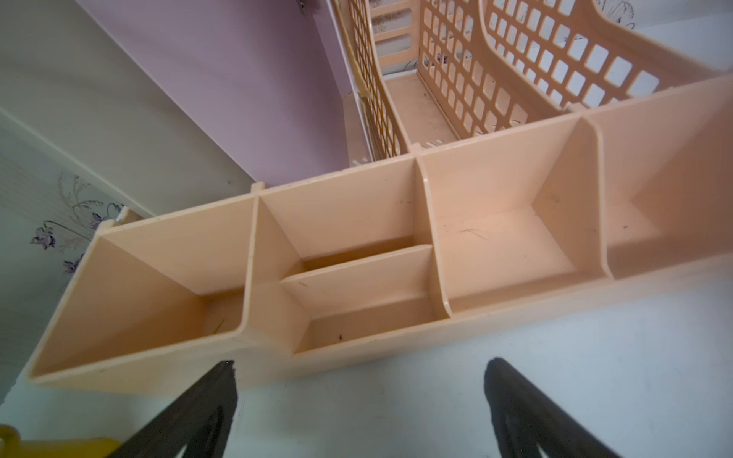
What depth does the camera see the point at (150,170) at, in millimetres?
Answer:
121
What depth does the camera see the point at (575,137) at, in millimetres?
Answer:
123
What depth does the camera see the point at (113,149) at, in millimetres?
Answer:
105
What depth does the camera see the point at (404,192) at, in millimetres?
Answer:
132
